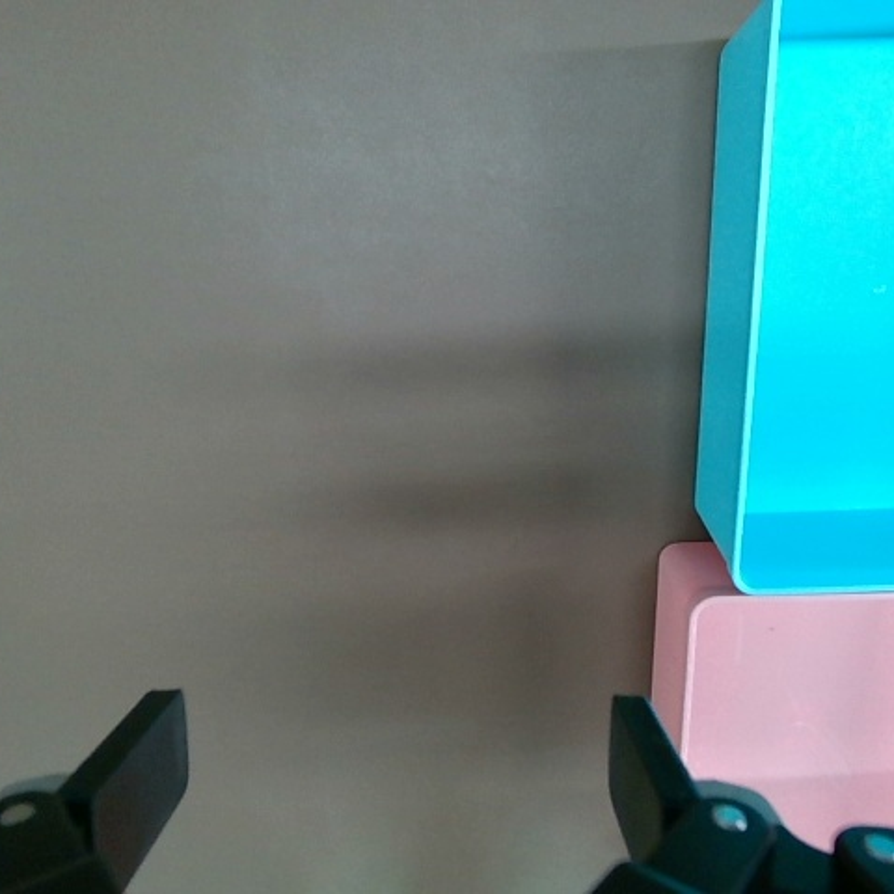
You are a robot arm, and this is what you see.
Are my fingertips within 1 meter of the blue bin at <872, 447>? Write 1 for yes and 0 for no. 1
